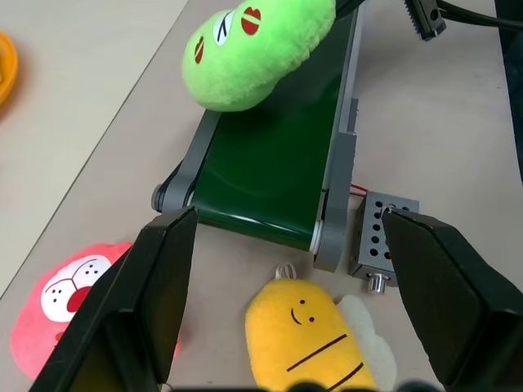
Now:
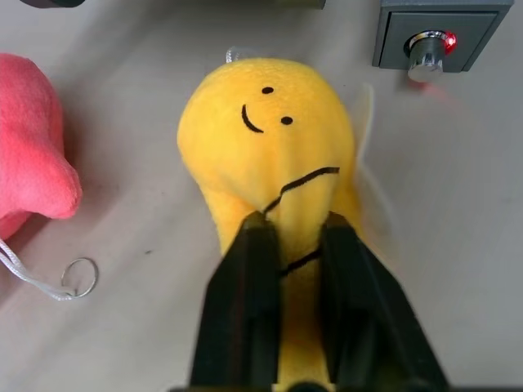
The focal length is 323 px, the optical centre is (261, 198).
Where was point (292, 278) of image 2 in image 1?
out of view
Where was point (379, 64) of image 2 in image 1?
[352, 275]
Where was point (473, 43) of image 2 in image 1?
[399, 279]
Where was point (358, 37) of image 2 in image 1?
[342, 259]
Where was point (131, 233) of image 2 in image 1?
[200, 367]
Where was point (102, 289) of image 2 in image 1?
out of view
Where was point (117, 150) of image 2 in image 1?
[191, 306]
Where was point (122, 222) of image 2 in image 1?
[193, 358]
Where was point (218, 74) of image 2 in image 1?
[278, 294]
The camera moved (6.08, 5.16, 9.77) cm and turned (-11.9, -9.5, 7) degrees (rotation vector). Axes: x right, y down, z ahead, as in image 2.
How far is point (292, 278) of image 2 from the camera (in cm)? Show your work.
Same point in image 1: out of view, so can't triangulate
Estimated depth ≈ 7.9 cm
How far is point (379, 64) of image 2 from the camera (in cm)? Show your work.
Same point in image 1: (352, 275)
Lens distortion: small
Corrected for the turn = (352, 275) rotated by (11.9, 9.5, -7) degrees = (415, 194)
Parallax in y = 194 - 64 = 130 px
Pixels from centre = 194 - 198 = -4 px
Depth = (focal length · move down - pixels from centre · move ahead) / parallax = (323 · 5.16 - (-4) · 9.77) / 130 = (1666.68 - (-39.08)) / 130 = 1705.76 / 130 = 13.1 cm
